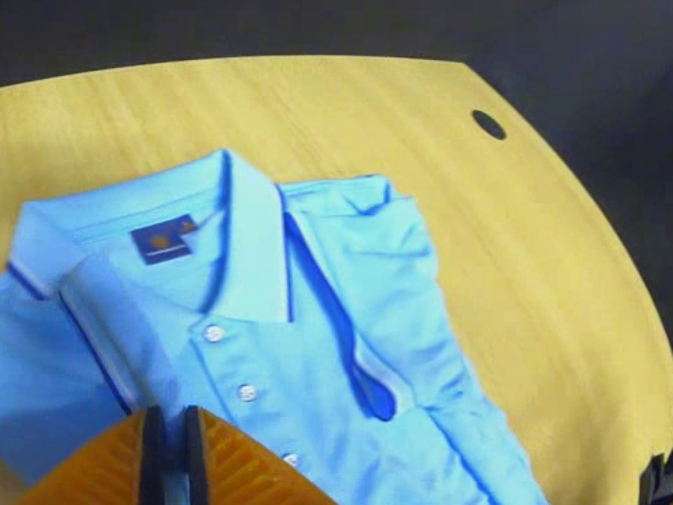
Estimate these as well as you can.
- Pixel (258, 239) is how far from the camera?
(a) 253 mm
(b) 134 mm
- a
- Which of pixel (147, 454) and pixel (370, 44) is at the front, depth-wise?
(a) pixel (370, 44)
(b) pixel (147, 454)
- b
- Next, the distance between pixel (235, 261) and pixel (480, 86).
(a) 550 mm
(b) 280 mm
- a
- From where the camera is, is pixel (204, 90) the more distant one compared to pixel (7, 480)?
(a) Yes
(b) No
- a
